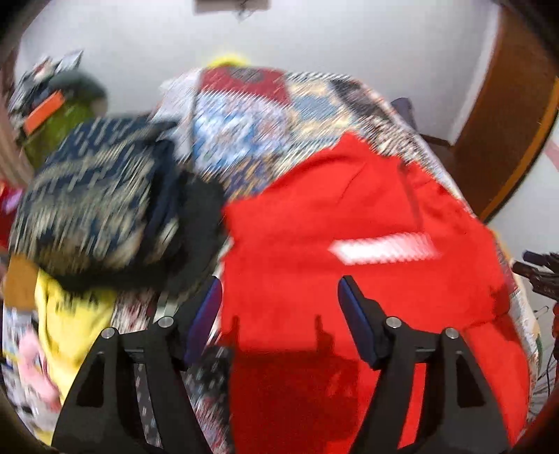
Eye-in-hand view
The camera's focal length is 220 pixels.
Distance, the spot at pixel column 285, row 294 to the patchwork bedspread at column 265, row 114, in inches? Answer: 15.5 inches.
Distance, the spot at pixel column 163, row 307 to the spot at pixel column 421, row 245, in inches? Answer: 13.9 inches.
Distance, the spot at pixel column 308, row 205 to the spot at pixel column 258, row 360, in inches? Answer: 7.5 inches.
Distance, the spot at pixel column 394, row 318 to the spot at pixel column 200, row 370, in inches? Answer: 8.1 inches.
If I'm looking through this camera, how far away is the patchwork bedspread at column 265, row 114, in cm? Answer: 43.8 centimetres.
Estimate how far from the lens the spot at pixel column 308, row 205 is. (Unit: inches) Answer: 10.8 inches.
